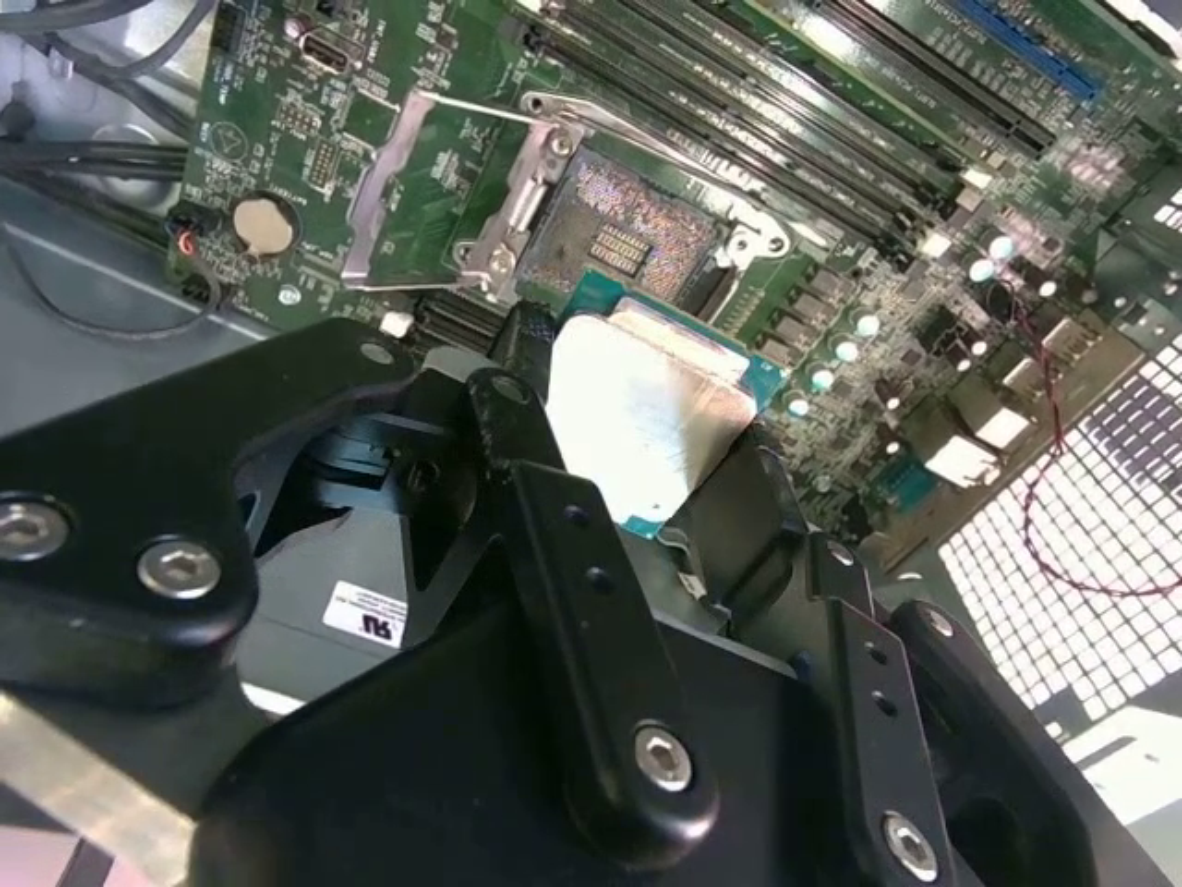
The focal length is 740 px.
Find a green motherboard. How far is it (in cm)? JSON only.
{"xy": [856, 183], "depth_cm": 24.0}
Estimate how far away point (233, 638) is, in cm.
6.1
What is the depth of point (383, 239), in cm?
25.8
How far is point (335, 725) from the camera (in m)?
0.060
